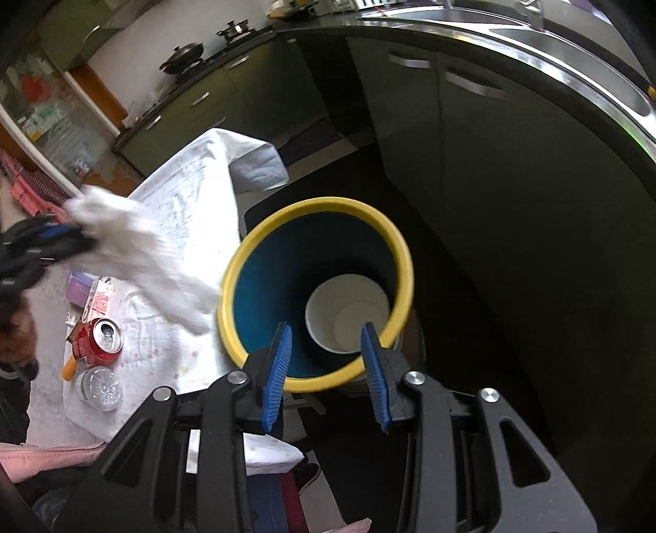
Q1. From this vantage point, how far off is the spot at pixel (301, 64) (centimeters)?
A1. 108.9 centimeters.

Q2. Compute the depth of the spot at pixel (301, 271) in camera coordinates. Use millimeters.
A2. 398 millimeters.

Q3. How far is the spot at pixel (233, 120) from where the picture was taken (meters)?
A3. 1.347 meters.

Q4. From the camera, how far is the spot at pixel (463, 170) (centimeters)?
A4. 47.5 centimeters.

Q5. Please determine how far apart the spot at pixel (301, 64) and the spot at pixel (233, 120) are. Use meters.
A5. 0.568 meters.

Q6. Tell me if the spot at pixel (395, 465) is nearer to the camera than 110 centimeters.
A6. Yep.

